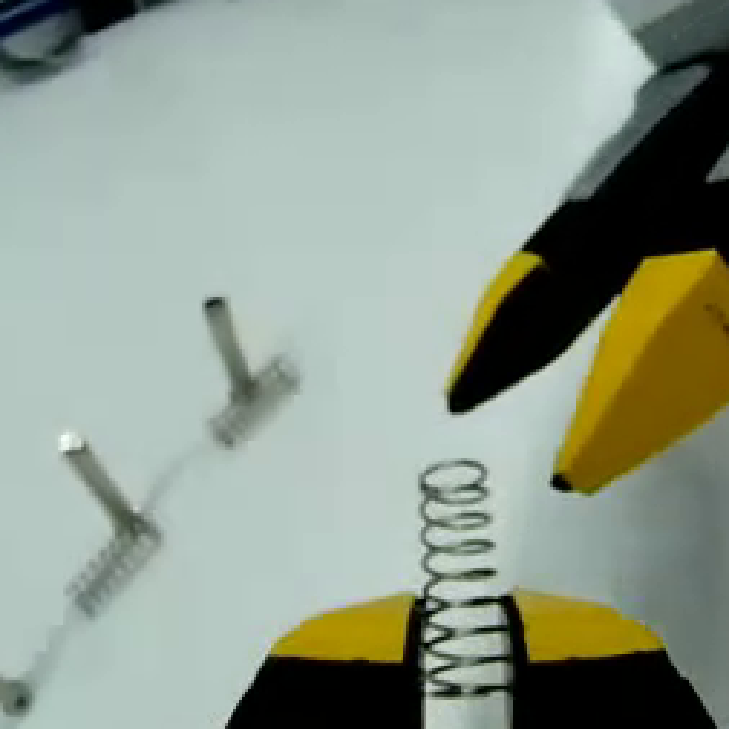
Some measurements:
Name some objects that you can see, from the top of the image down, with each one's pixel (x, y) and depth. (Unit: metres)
- metal rod: [217, 312]; 0.254 m
- metal rod: [76, 450]; 0.195 m

